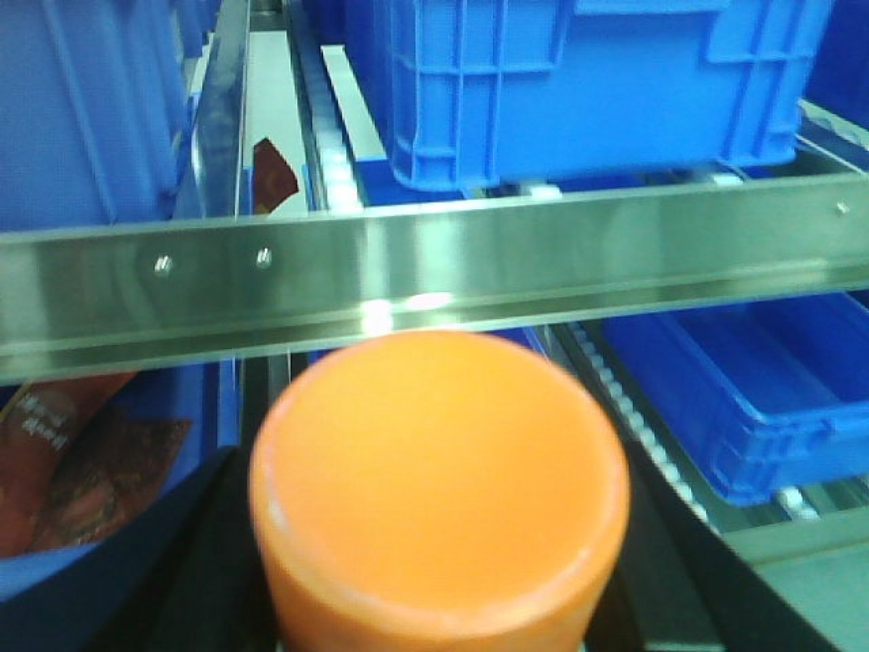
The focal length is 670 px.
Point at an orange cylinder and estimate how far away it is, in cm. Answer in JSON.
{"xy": [435, 489], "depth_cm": 7.9}
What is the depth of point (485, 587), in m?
0.070
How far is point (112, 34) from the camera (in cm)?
36.0
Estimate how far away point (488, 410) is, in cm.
8.8
